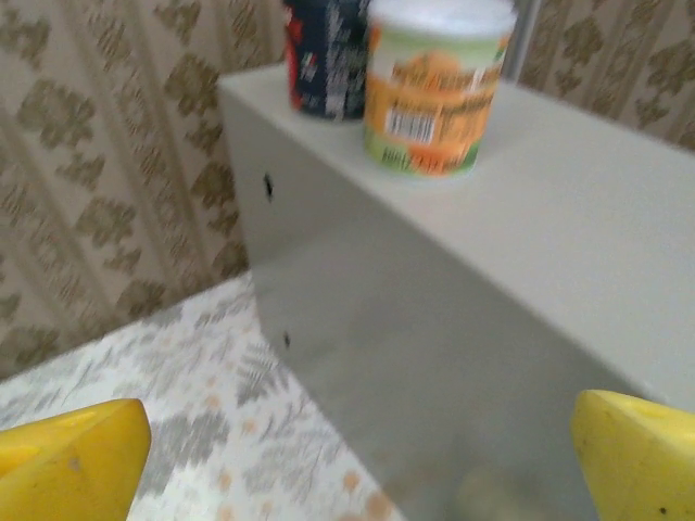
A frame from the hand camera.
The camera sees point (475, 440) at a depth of 259 mm.
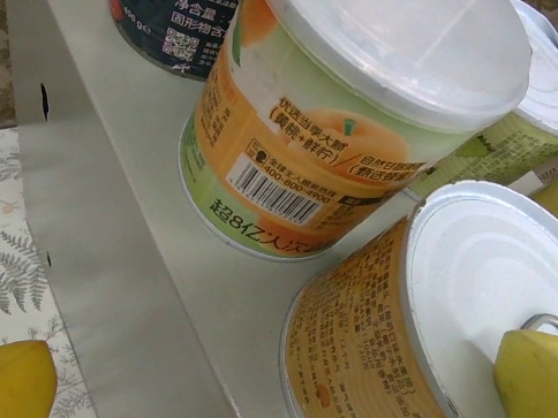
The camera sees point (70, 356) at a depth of 425 mm.
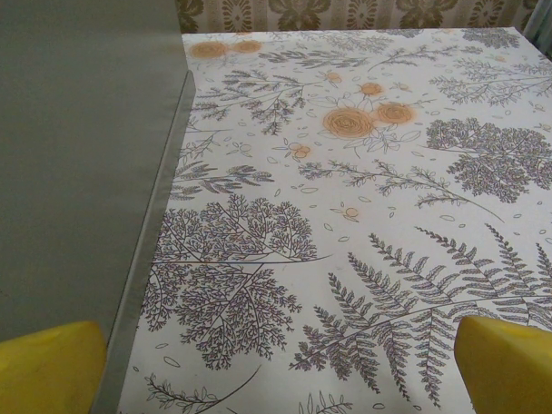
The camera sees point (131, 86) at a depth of 184 mm.
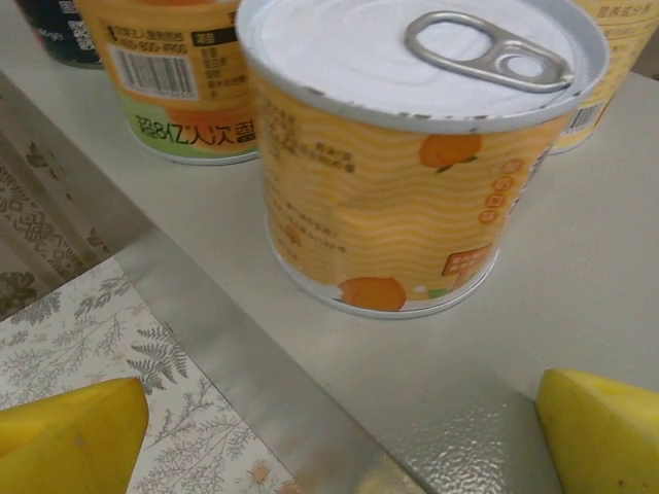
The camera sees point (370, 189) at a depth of 76 mm.
